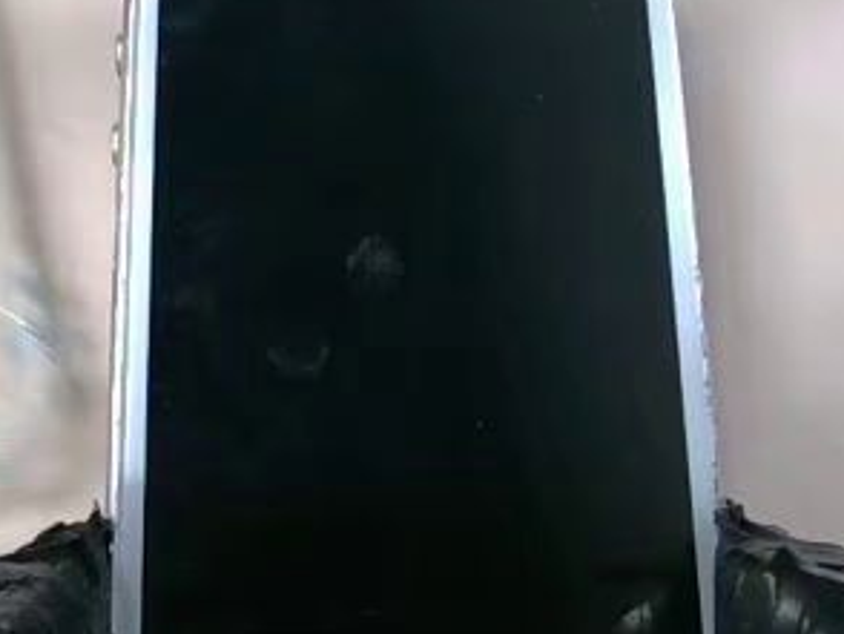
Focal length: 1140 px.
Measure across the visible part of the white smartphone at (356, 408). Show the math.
Real size ≈ 5.4 cm
Endpoints: (116, 408), (707, 408)
Size in the image = 707 − 116 = 591 px
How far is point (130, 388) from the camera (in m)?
0.102
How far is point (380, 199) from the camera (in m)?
0.108
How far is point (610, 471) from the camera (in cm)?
10.1
